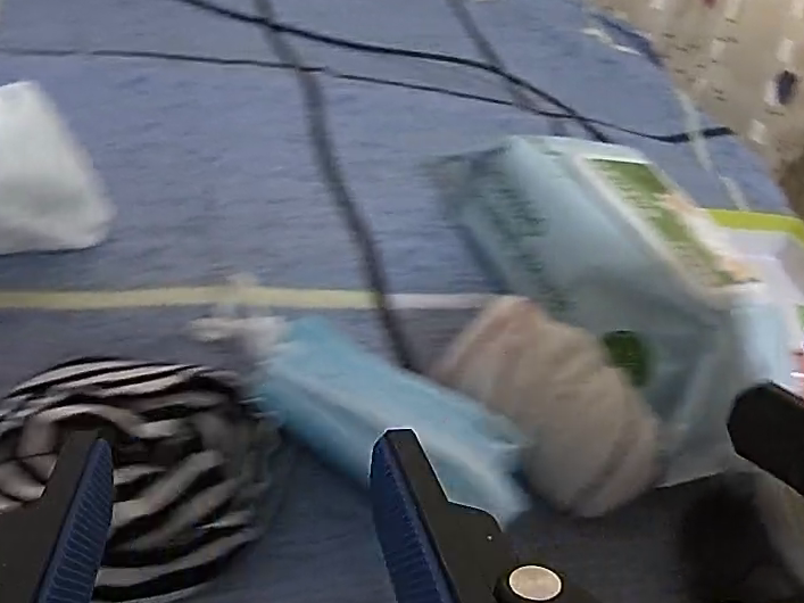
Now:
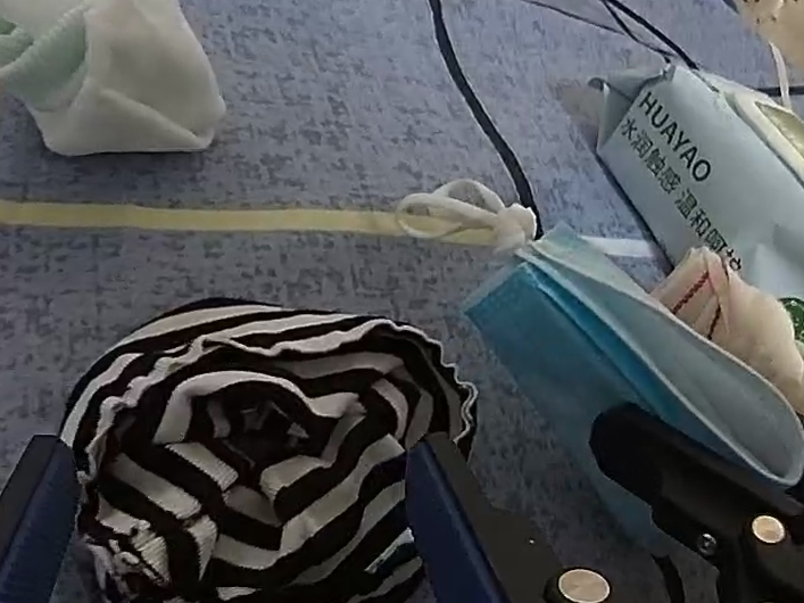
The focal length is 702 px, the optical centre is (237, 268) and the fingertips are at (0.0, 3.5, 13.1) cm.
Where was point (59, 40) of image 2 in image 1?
out of view
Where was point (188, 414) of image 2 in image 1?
[42, 436]
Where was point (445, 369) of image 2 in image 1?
[250, 400]
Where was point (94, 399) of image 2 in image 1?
out of view
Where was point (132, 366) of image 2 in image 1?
[18, 405]
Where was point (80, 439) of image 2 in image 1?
out of view
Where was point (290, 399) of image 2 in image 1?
[118, 426]
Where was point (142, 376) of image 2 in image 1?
[20, 411]
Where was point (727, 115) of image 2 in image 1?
[558, 176]
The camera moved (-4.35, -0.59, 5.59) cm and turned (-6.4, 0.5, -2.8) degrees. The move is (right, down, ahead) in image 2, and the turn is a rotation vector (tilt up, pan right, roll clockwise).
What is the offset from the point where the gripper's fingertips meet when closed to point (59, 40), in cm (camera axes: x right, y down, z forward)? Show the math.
Match in image 1: out of view, so can't triangulate
Estimated depth ≈ 14.3 cm
Right of the camera ≈ -3.8 cm
Down from the camera ≈ -4.9 cm
From the fingertips = (right, down, depth) - fingertips = (-3.8, -4.9, 14.3) - (0.0, 3.5, 13.1) = (-3.8, -8.4, 1.2) cm
Would the fingertips close on that exact spot? no
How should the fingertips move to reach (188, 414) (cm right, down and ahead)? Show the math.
Match in image 1: (42, 436)
Lens distortion: small
Without the rotation = (42, 436) rotated by (6.4, -0.5, 2.8) degrees = (33, 346)
Shift in x = 33 - 188 = -155 px
Pixels from centre = 33 - 237 = -204 px
Depth = (focal length × move right - pixels from centre × move ahead) / shift = (702 × (-4.35) - (-204) × 5.59) / (-155) = (-3053.7 - (-1140.36)) / (-155) = -1913.34 / (-155) = 12.3 cm
Right of the camera = (x - centre x) × depth / focal length = (188 - 237) × 12.3 / 702 = -0.9 cm
Down from the camera = (y - centre y) × depth / focal length = (414 - 268) × 12.3 / 702 = 2.6 cm
From the fingertips = (right, down, depth) - fingertips = (-0.9, 2.6, 12.3) - (0.0, 3.5, 13.1) = (-0.9, -0.9, -0.8) cm
Would the fingertips close on that exact spot? maybe
